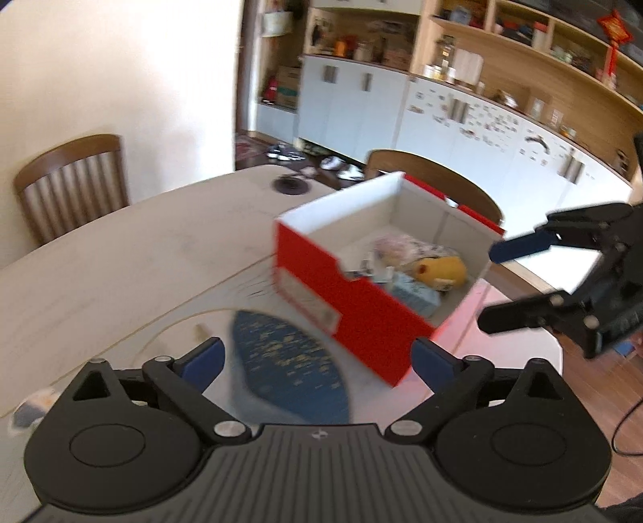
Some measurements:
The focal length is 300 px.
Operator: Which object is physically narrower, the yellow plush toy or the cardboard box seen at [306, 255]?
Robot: The yellow plush toy.
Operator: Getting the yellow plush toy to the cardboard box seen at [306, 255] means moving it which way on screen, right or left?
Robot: Left.
